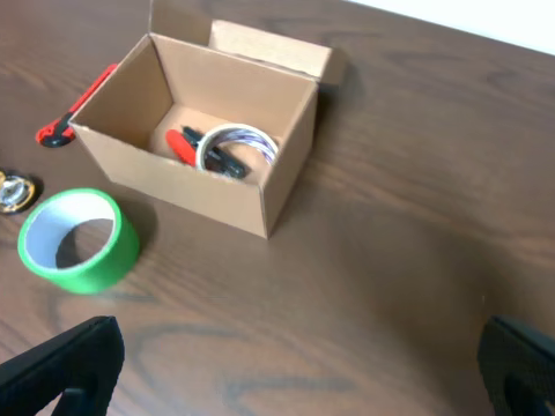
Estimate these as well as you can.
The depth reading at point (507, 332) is 81 mm.
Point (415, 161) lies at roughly 434 mm from the camera.
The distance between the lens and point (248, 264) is 375 mm.
